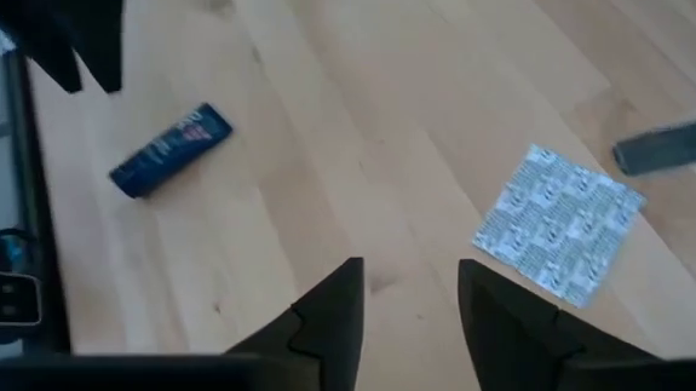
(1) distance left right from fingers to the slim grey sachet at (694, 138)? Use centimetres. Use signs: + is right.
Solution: 21.1
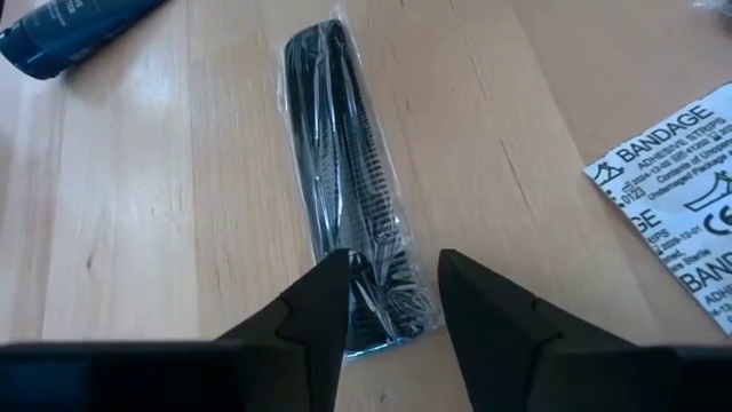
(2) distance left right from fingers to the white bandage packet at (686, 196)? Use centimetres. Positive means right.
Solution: 6.9
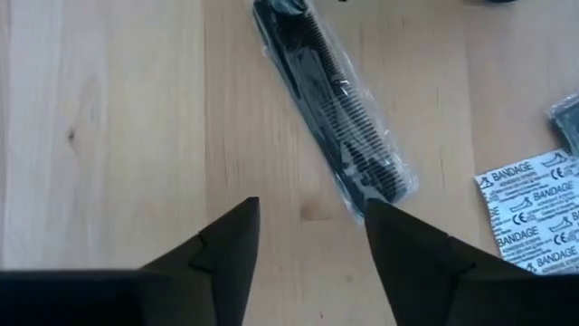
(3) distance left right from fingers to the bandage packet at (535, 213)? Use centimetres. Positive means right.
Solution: 12.0
